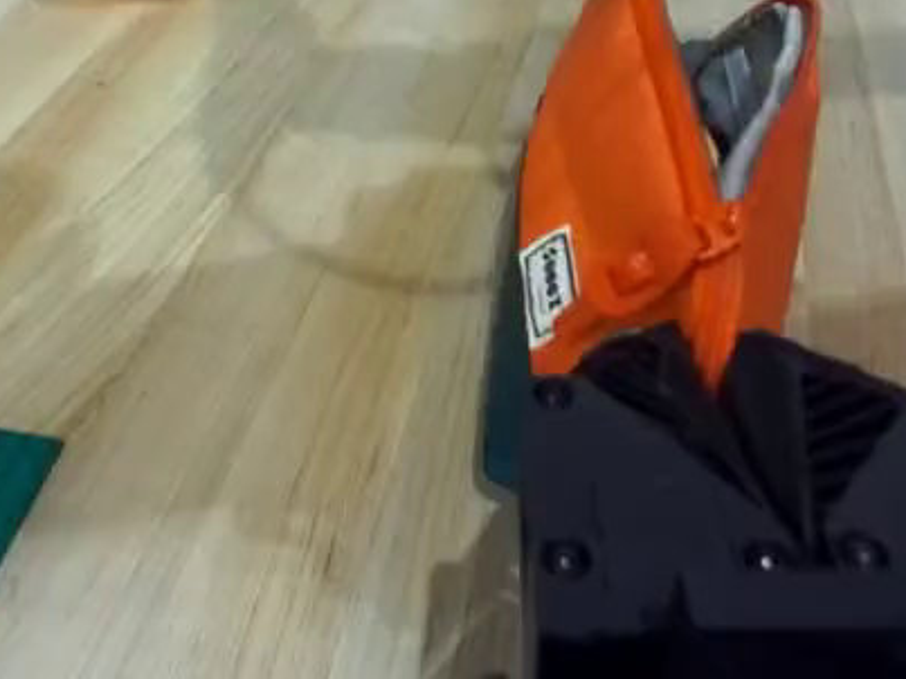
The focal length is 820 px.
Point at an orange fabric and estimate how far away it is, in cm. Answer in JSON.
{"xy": [682, 259], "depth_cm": 19.4}
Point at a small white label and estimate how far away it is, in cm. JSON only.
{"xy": [547, 259], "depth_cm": 22.5}
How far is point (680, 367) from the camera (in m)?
0.176
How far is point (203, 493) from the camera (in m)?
0.234
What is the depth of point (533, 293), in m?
0.224
